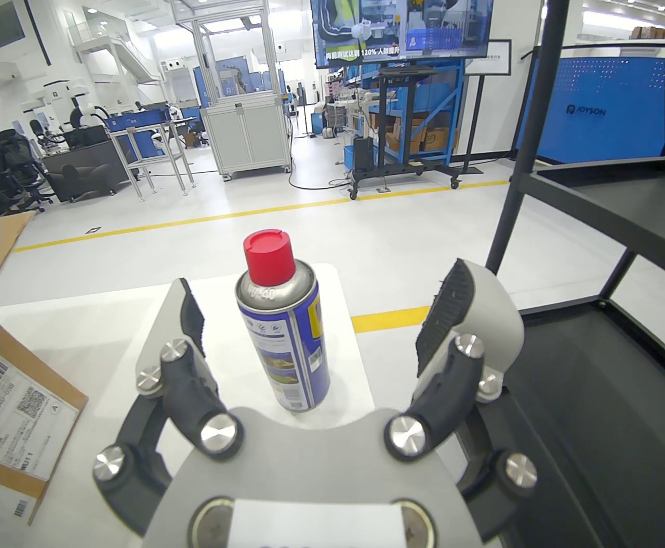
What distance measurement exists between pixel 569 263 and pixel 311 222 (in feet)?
5.630

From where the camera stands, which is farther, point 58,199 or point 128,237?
point 58,199

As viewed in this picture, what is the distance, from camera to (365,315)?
1192 mm

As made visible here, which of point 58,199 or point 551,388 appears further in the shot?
point 58,199

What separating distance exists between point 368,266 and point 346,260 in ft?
0.509

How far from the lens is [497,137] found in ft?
8.762

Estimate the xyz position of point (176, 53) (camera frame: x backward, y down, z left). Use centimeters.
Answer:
(-457.0, -417.3, 283.3)

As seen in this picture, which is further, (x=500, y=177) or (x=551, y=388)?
(x=500, y=177)

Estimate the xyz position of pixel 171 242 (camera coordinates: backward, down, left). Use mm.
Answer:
(-2063, -187, 1258)

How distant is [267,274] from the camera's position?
166mm

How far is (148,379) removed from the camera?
7.7 centimetres

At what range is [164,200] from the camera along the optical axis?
9.830ft

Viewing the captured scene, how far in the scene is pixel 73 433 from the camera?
254 millimetres

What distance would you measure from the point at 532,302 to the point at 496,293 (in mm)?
1400

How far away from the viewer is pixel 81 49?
11.862 ft

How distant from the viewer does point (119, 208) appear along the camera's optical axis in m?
2.920

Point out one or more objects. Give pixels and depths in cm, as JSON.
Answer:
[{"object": "spray can", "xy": [282, 332], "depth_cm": 17.7}]

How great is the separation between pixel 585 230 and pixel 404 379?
1.688 meters
